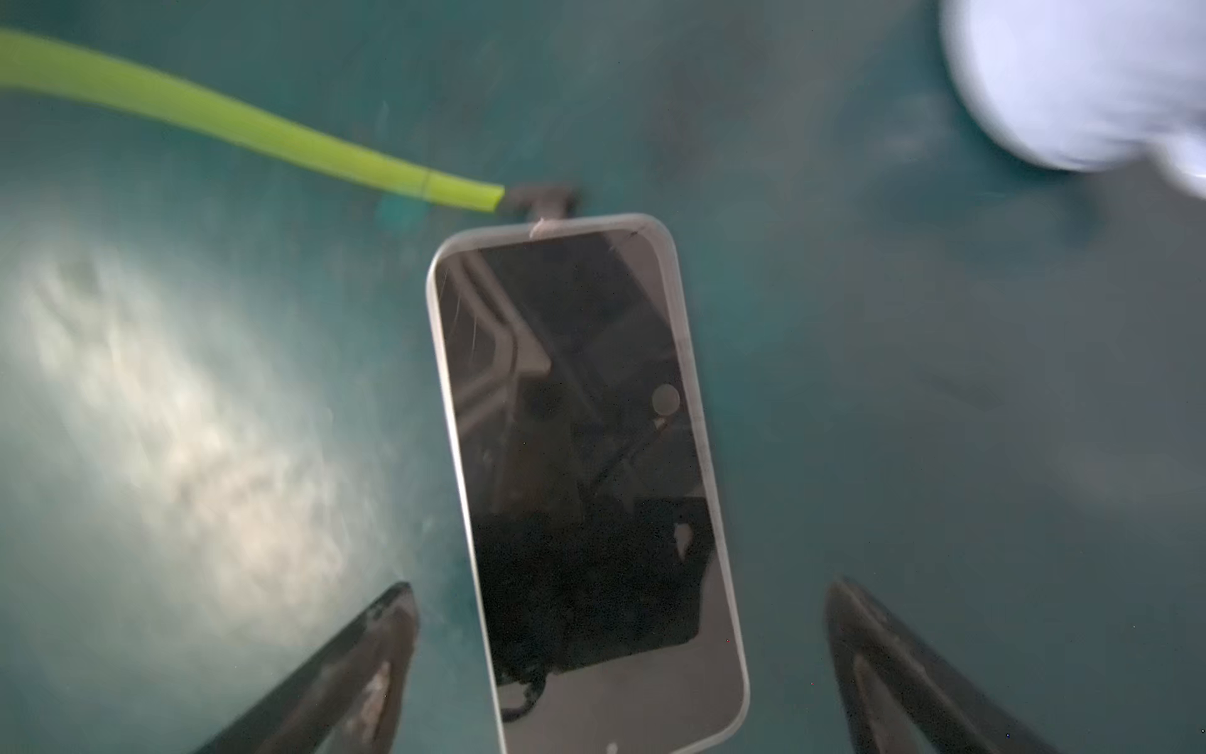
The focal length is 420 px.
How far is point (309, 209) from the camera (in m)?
0.130
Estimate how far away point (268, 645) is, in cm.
11.8
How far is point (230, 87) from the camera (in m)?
0.128
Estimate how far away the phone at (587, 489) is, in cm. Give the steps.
Real span ≈ 8.4 cm
Endpoints: (463, 510), (712, 469)
Span in the image = √((712 − 463)² + (510 − 469)²) = 252 px
Distance = focal length × real span / span in the image = 420 × 8.4 / 252 = 14.0 cm
